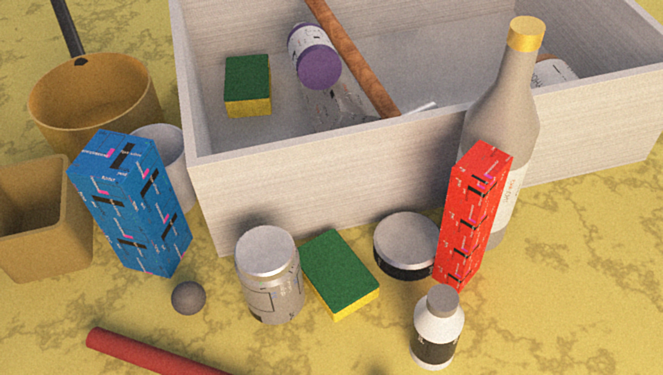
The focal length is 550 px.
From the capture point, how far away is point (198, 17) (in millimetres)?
874

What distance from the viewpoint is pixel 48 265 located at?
2.215ft

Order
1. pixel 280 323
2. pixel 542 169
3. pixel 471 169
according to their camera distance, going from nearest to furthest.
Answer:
pixel 471 169 → pixel 280 323 → pixel 542 169

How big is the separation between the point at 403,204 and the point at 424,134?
0.398 ft

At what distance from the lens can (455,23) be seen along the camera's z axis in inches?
39.42

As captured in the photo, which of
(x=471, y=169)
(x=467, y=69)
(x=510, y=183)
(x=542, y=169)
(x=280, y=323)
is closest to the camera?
(x=471, y=169)

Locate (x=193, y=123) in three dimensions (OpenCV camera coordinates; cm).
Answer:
(-15.6, -7.2, 62.5)

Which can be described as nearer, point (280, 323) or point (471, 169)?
point (471, 169)

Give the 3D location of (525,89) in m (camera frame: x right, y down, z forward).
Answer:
(0.182, -0.092, 0.522)

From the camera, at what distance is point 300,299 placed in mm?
629

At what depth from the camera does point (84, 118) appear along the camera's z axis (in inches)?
34.48

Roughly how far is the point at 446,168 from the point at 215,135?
1.181 ft

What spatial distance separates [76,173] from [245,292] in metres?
0.212

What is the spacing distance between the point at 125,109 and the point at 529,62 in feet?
2.092

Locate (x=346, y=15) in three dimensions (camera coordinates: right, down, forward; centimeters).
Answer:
(2.6, -29.2, 93.8)

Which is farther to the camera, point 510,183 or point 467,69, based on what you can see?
point 467,69

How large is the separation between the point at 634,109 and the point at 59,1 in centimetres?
85.7

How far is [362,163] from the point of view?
63.4cm

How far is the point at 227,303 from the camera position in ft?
2.163

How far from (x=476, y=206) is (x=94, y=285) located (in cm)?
46.9

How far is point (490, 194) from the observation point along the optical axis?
528 mm

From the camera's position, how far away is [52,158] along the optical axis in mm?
706
